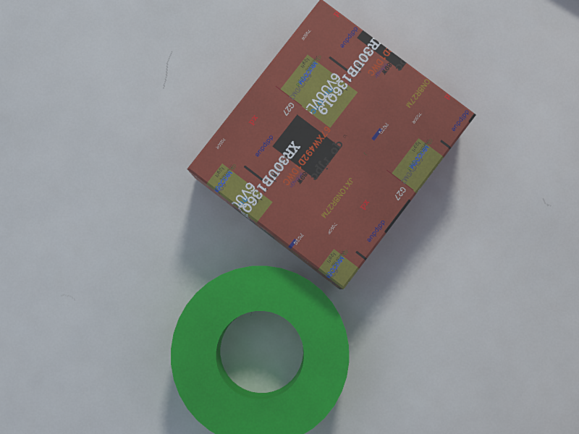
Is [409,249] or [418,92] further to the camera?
[409,249]

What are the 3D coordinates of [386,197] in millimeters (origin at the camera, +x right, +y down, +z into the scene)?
(35, -7, 293)

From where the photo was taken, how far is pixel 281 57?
297 millimetres

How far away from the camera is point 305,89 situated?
296 millimetres

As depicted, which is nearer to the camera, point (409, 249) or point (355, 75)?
point (355, 75)

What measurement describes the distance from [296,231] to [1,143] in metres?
0.125

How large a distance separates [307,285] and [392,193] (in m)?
0.046

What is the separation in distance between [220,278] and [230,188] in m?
0.034

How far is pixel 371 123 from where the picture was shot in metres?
0.295

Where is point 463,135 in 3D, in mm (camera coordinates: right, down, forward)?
(69, -32, 323)

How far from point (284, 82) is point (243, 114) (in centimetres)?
1.9

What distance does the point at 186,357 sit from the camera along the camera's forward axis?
297 millimetres

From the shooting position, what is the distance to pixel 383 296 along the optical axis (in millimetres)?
318

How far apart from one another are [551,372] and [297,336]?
9.9 cm

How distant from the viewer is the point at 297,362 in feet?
1.036

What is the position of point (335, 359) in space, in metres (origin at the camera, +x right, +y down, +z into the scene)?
(0.017, 0.052, 0.297)

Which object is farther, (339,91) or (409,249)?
(409,249)

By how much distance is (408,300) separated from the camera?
12.51 inches

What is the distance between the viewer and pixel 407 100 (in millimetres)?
296

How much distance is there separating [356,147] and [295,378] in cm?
8.8

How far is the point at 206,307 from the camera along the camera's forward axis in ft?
0.980
